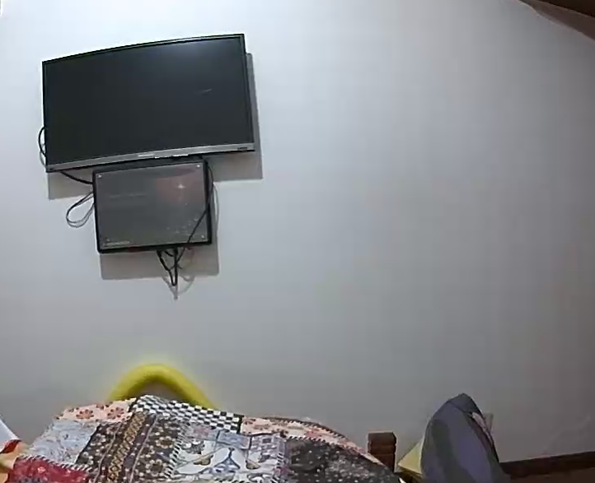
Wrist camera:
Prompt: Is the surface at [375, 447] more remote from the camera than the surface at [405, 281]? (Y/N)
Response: N

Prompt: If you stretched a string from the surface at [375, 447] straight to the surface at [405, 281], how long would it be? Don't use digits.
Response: Eighty centimetres

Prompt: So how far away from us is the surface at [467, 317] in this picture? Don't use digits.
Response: One hundred eighty-seven centimetres

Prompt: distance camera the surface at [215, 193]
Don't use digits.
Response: One hundred seventy-nine centimetres

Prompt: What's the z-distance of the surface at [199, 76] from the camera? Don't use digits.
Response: One hundred seventy-three centimetres

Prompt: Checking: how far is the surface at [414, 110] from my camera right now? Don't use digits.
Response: One hundred eighty-seven centimetres

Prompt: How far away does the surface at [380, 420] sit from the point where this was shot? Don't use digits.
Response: One hundred eighty-three centimetres

